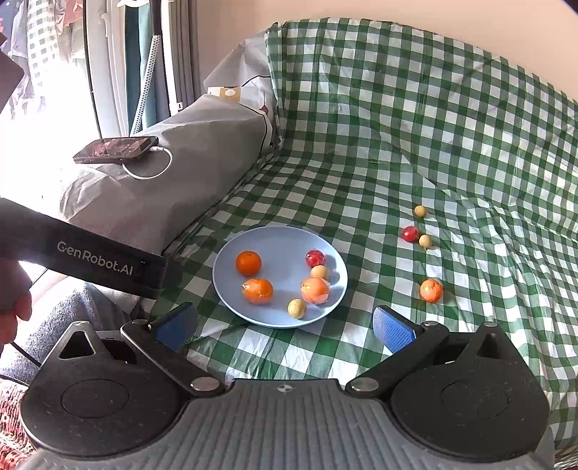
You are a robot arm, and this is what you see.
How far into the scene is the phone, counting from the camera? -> 13.8 in
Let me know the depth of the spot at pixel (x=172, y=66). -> 26.6 in
